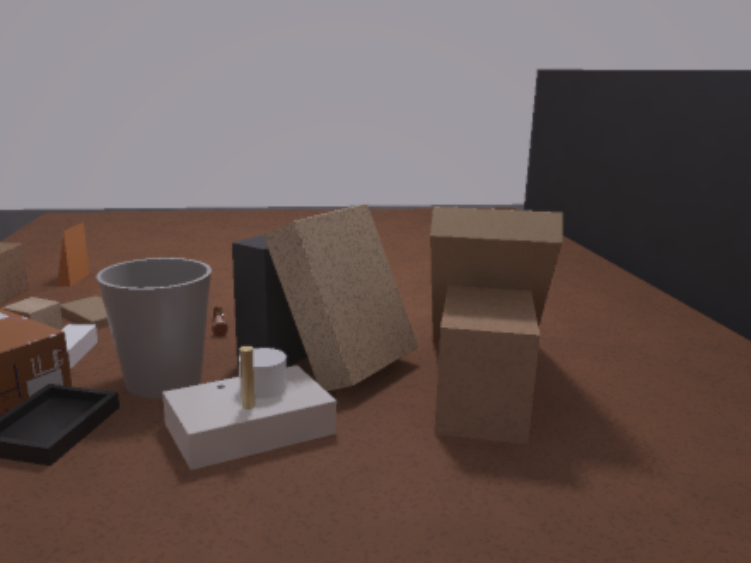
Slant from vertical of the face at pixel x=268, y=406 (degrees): 87 deg
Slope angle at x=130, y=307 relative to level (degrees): 82 deg
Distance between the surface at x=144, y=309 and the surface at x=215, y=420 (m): 0.110 m
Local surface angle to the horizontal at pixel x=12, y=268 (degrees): 90 deg
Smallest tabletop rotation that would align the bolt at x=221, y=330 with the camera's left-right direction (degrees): 75 deg
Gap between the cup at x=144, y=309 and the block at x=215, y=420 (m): 0.038 m
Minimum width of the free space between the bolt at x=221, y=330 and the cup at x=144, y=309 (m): 0.070 m
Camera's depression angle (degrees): 17 deg
